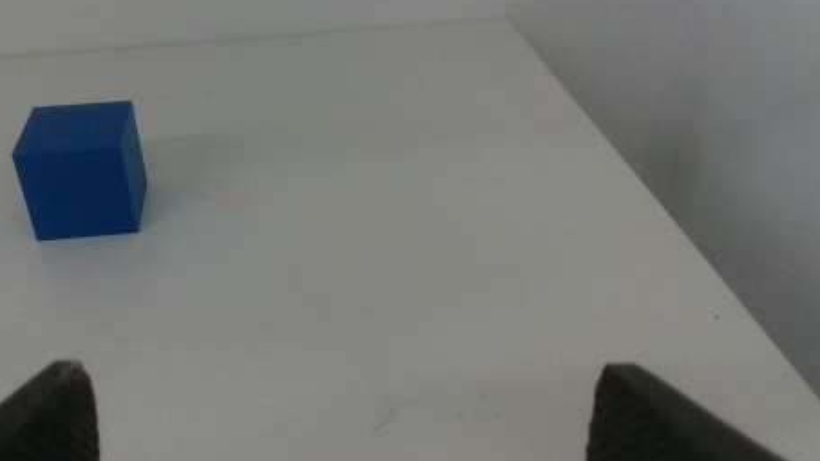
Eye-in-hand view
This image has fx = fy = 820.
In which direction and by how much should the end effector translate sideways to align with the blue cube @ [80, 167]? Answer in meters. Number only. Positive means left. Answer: 0.112
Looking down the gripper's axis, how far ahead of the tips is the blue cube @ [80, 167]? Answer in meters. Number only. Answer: 0.270
